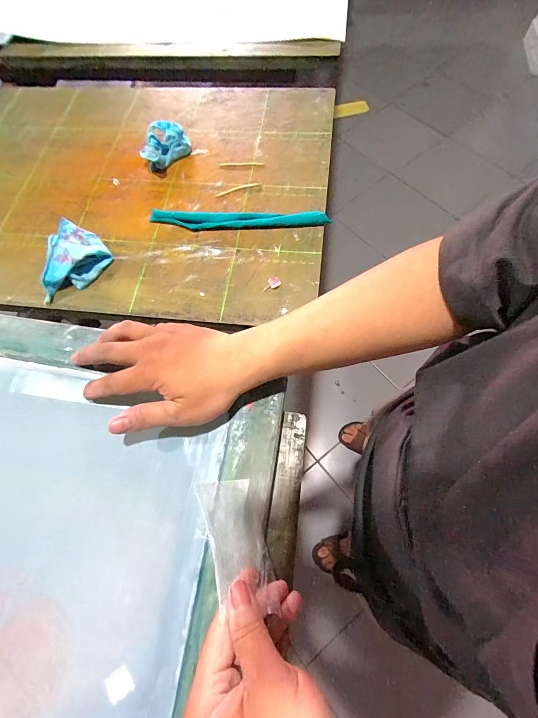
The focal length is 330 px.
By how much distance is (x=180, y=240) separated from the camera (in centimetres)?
38.9

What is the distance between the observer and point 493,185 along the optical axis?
5.063 ft

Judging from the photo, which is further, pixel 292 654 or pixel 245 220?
pixel 292 654

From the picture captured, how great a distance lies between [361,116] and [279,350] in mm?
1992

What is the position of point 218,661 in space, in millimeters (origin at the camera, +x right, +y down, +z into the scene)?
(-27, 159, 177)

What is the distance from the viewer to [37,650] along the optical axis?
0.718 ft

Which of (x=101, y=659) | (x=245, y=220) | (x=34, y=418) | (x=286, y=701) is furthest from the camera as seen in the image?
(x=245, y=220)

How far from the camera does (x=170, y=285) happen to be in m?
0.369

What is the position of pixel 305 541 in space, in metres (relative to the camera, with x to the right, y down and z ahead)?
(0.114, 0.569, 1.043)

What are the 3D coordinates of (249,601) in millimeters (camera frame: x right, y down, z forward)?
(-11, 142, 197)

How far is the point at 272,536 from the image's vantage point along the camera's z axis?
26.8cm

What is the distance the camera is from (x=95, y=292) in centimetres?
37.1

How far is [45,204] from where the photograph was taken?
42.5cm

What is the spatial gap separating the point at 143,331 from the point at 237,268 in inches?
5.65

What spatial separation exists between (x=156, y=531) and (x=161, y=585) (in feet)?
0.114

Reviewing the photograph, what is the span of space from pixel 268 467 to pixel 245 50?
0.647 m

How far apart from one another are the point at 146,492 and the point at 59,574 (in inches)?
2.96

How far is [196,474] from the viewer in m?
0.262

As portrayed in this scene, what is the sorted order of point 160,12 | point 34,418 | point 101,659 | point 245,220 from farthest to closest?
point 160,12
point 245,220
point 34,418
point 101,659

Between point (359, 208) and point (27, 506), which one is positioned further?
point (359, 208)

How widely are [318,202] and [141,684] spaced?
18.19 inches

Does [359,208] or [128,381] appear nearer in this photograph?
[128,381]

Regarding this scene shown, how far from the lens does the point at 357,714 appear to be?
0.861m
